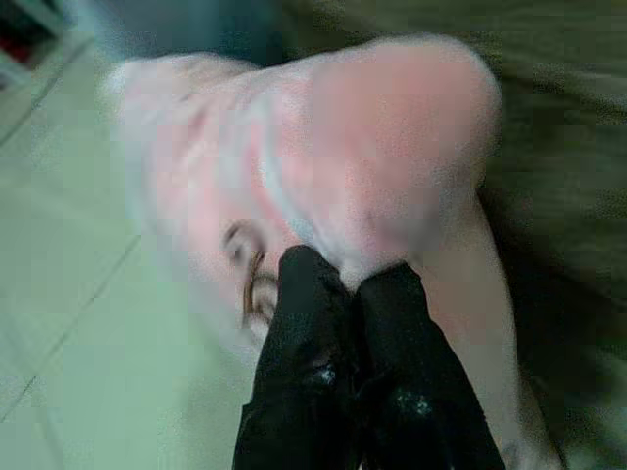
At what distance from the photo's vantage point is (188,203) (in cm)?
13.8

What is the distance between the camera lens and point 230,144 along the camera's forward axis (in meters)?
0.12

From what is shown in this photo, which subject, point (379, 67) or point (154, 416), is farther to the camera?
point (154, 416)

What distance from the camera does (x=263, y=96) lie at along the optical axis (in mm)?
108

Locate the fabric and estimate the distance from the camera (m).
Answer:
(391,176), 0.074 m

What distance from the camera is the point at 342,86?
81mm

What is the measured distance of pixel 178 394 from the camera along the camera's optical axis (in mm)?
525

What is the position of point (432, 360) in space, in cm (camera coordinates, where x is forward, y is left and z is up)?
(6.2, -1.8, -2.0)

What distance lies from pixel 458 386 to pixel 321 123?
5.5 centimetres

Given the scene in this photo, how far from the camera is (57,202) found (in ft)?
2.73

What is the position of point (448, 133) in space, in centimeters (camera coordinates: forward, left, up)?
(7.6, -2.6, 1.9)

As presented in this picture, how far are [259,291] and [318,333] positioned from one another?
0.05 meters

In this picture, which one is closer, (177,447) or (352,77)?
(352,77)

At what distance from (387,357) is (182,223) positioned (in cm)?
9.7

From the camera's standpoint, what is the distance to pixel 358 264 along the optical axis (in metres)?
0.07

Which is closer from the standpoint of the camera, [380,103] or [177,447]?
[380,103]

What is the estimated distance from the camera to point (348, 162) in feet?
0.25
